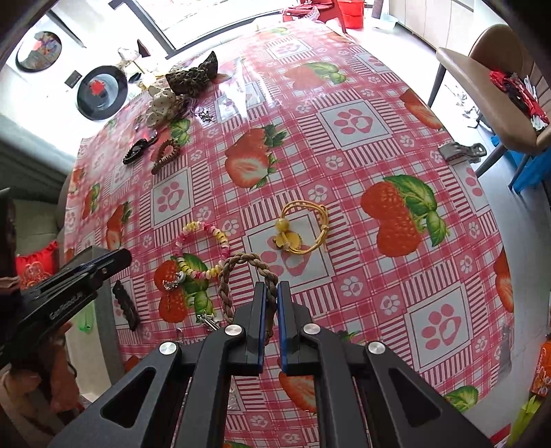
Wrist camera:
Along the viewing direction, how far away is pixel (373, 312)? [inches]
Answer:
6.5 in
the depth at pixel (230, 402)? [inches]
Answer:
6.9 in
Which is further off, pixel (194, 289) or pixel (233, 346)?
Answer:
pixel (194, 289)
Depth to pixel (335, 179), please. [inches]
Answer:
8.0 in
